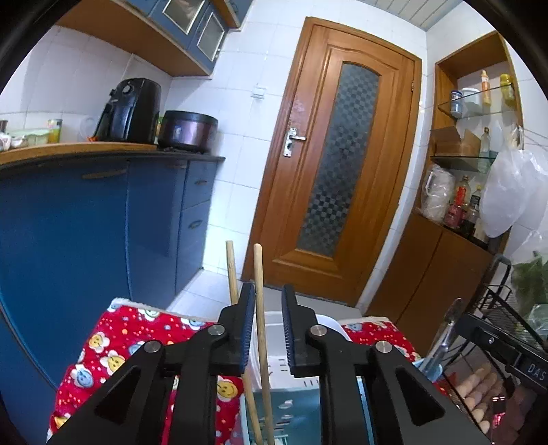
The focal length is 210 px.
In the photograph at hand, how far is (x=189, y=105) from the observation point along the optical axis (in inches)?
44.11

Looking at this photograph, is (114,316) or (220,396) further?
(114,316)

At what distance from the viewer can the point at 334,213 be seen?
1.265 m

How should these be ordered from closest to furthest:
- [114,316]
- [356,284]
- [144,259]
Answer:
[114,316], [144,259], [356,284]

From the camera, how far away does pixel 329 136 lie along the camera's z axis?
1120 millimetres

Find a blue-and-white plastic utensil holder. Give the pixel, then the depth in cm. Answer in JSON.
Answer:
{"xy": [294, 407], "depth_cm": 11.9}

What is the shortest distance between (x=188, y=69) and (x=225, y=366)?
144.0cm

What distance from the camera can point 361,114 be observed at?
1054 mm

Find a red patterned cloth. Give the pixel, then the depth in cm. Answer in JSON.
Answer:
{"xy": [112, 346], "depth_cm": 20.3}

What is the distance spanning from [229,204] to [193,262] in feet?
1.415

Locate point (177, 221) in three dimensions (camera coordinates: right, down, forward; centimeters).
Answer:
(-42.5, -5.8, 90.4)

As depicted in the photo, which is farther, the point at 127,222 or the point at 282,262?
the point at 282,262

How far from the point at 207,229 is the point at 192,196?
1.334 feet

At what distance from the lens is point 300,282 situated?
1.415 meters

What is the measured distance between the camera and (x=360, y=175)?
1166 mm

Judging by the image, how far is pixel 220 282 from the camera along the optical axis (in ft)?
4.504

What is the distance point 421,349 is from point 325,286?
32.26 inches

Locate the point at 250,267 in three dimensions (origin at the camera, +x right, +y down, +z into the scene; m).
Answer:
(-0.134, 0.225, 1.418)

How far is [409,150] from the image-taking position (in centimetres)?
106.2
